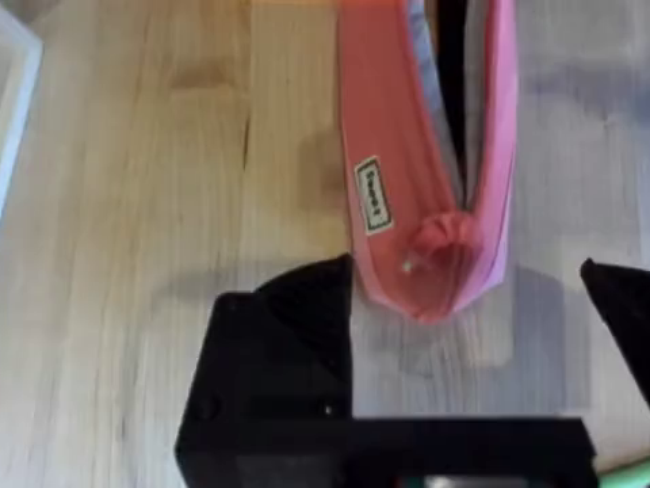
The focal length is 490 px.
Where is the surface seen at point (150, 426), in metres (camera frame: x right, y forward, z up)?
(-0.093, 0.270, -0.098)

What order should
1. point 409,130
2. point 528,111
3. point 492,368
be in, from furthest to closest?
point 528,111 > point 492,368 > point 409,130

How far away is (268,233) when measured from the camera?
283 mm

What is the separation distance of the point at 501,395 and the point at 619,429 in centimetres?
6.7

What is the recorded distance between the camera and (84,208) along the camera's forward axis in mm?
290

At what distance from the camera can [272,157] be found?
11.41 inches

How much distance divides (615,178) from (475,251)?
14.8 cm

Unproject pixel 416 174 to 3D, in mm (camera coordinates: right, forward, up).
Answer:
(38, 203, 29)

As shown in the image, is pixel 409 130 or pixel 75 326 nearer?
pixel 409 130

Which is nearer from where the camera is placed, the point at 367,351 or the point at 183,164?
the point at 367,351

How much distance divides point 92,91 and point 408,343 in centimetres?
23.5

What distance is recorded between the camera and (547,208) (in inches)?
10.98

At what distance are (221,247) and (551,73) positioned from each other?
8.74 inches

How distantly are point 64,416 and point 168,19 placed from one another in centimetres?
23.5

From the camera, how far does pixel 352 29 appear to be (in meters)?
0.231

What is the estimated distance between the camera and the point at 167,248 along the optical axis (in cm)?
28.4

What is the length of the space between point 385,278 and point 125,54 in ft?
0.683

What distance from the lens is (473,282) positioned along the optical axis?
206 mm

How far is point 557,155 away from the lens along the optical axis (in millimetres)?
284

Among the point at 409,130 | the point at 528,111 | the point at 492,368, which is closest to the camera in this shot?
the point at 409,130

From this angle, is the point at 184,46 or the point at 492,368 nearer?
the point at 492,368

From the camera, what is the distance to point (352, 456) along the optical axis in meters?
0.094

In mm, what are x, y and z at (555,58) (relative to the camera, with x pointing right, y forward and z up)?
(141, 293, 112)
